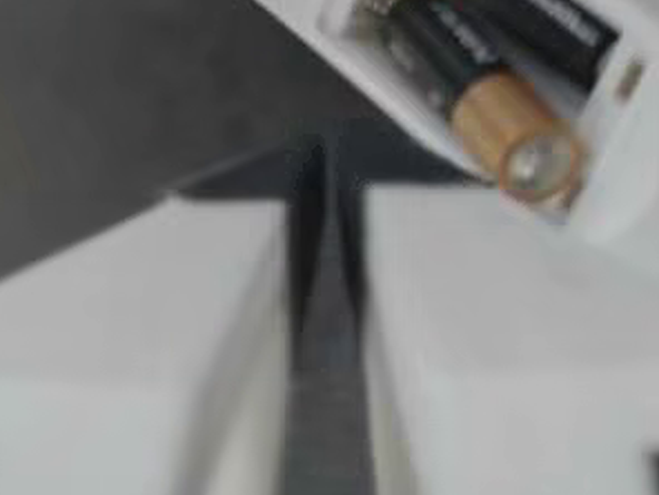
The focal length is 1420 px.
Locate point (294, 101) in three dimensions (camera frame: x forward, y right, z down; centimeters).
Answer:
(29.0, -0.7, -3.0)

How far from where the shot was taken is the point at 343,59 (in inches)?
9.56

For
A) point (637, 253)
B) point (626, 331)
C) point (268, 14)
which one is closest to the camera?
point (626, 331)

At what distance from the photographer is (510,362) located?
7.0 cm

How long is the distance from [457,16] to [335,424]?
3.77 inches

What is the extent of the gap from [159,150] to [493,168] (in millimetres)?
127

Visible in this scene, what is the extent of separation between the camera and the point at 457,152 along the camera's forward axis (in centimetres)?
22.9

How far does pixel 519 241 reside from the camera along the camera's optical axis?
0.09 metres

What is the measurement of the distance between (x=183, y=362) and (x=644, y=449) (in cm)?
2.3

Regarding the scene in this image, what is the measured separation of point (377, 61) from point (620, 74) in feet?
0.17

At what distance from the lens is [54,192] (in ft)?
1.18

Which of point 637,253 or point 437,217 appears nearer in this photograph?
point 437,217

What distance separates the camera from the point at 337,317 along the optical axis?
0.938 feet

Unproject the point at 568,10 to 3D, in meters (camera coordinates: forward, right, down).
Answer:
(0.211, 0.036, -0.035)

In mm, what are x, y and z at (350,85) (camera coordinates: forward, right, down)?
(278, 4, -32)

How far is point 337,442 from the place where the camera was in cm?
29.1

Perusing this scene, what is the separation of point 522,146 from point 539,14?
20 mm

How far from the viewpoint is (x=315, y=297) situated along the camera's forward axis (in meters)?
0.29

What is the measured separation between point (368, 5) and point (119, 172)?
0.11m

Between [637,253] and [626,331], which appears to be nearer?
[626,331]

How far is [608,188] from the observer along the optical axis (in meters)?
0.21

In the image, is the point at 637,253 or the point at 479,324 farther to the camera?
the point at 637,253

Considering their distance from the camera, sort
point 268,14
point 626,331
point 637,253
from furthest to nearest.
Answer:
1. point 268,14
2. point 637,253
3. point 626,331
